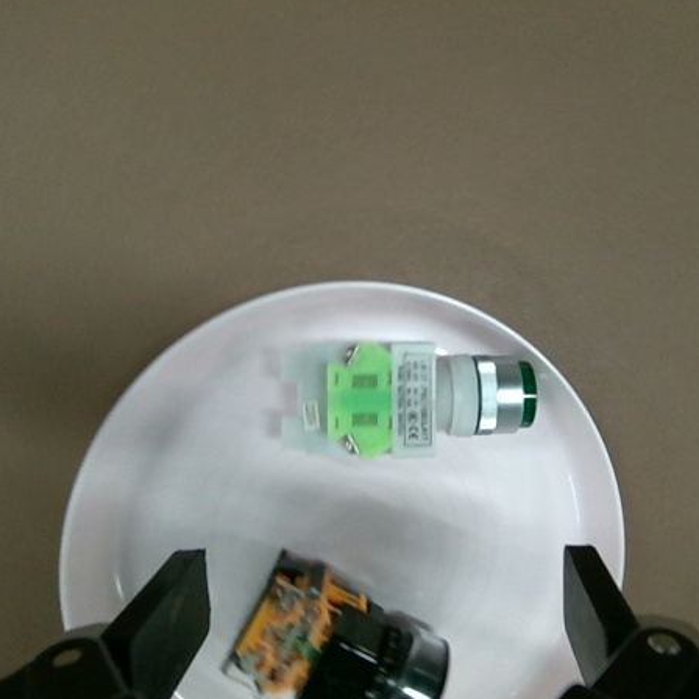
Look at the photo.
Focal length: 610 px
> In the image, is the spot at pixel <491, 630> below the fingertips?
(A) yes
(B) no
(A)
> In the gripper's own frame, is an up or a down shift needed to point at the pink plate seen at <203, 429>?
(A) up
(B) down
(A)
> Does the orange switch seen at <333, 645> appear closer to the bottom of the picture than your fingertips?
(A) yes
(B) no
(A)
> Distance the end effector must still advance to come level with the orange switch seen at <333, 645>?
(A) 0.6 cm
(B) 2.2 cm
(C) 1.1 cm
(B)
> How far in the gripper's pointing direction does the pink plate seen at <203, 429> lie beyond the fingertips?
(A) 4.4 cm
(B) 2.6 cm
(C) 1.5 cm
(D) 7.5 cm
(A)
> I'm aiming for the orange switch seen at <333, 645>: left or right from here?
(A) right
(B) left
(B)
